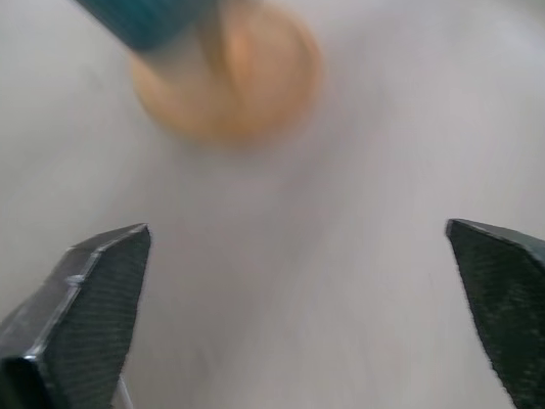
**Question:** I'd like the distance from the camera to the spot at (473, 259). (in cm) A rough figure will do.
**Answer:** Roughly 9 cm.

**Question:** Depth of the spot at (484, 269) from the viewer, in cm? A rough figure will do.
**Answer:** The depth is 9 cm.

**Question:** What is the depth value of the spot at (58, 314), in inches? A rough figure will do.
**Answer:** About 2 in from the camera.

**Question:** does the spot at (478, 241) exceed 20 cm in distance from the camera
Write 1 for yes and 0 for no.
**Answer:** 0

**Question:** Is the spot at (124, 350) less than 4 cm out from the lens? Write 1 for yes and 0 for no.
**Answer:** 0

